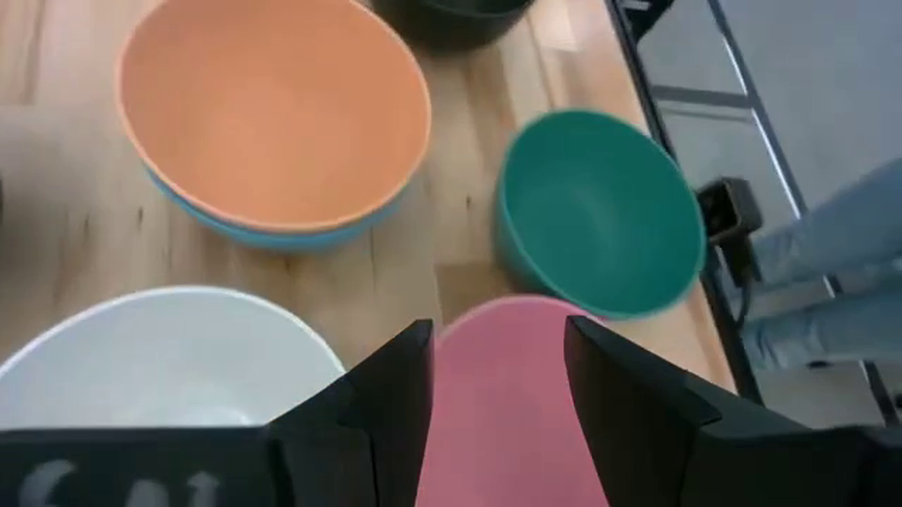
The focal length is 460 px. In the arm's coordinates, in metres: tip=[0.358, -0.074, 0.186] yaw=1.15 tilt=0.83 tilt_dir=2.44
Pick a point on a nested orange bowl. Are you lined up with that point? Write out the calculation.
Nested orange bowl: at (275, 113)
Spot straight below the gripper: (382, 418)
Gap right in the picture ≈ -0.087 m
Gap up in the picture ≈ 0.177 m
Picture right, in the arm's axes = (cos(yaw), sin(yaw)) = (cos(1.15), sin(1.15)) = (0.408, 0.913)
Picture up, in the arm's axes = (-sin(yaw), cos(yaw)) = (-0.913, 0.408)
Move = gap right × picture right + gap up × picture up = -0.087 × (0.408, 0.913) + 0.177 × (-0.913, 0.408) = (-0.197, -0.007) m
Target = tip + move = (0.358, -0.074) + (-0.197, -0.007) = (0.161, -0.081) m
Length of the move = √((-0.197)² + (-0.007)²) = 0.197 m
Lined up (within 0.02 m)? 0.197 ≥ 0.02, so no
